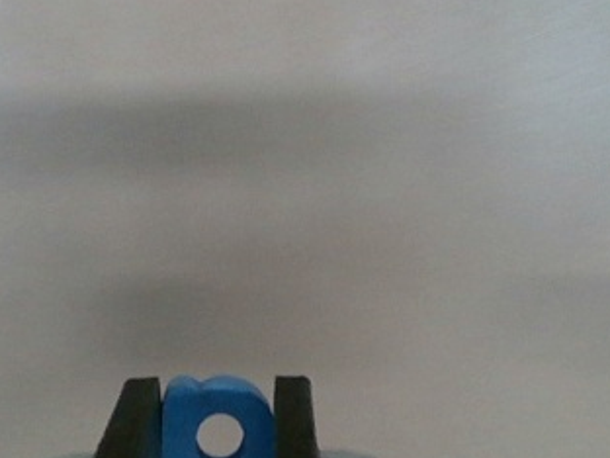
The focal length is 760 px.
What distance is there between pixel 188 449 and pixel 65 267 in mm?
179

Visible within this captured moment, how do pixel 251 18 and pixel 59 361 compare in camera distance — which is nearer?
pixel 251 18

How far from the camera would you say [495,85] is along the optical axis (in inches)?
10.88

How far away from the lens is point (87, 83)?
296 mm

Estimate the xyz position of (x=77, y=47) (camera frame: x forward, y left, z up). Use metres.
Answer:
(0.294, 0.092, 0.073)

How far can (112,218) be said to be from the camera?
0.304m

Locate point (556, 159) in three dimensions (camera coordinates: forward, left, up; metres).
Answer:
(0.278, -0.091, 0.026)

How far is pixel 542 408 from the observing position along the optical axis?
0.294 metres

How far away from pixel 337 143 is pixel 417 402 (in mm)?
103

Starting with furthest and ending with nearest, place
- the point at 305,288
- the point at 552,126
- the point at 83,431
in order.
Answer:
the point at 83,431, the point at 305,288, the point at 552,126

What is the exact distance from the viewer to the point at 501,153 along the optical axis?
0.919 feet

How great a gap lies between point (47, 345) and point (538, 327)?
0.641 ft

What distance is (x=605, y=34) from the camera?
0.269m

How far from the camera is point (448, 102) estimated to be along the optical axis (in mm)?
279

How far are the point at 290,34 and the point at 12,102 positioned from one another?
11.8 centimetres

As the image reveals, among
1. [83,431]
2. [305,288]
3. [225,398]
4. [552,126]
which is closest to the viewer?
[225,398]

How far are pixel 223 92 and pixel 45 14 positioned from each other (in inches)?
3.18

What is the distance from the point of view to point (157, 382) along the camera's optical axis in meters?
0.161

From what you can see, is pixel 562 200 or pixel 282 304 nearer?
pixel 562 200

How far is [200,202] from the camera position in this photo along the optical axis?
0.298m

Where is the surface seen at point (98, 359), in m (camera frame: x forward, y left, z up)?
(0.315, 0.085, -0.053)
